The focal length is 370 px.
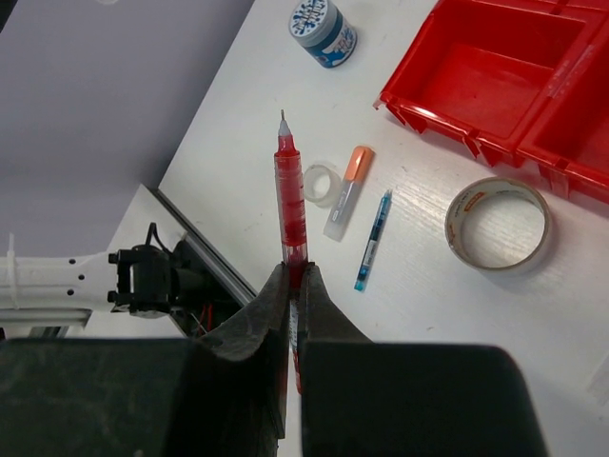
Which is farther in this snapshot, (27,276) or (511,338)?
(27,276)

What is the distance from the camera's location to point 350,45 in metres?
0.496

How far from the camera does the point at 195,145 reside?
673mm

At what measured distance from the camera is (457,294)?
0.368m

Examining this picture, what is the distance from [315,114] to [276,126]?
2.81 inches

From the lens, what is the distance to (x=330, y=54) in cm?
49.4

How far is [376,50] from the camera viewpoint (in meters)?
0.484

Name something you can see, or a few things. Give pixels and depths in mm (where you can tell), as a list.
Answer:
- red pen (292, 205): 131 mm
- small clear ring (320, 184)

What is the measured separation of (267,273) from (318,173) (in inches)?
5.99

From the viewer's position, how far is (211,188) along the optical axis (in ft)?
2.037

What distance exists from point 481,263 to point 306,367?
0.366 m

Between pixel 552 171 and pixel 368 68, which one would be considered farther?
pixel 368 68

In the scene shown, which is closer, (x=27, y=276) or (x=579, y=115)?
(x=579, y=115)

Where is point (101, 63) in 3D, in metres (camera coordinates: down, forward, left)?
(-0.263, 0.598, 0.343)

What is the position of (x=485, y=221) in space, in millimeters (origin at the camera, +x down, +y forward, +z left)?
(-4, 365, -170)

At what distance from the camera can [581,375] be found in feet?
0.986

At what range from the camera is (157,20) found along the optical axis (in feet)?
2.033

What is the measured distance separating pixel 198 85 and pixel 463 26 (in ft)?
1.676
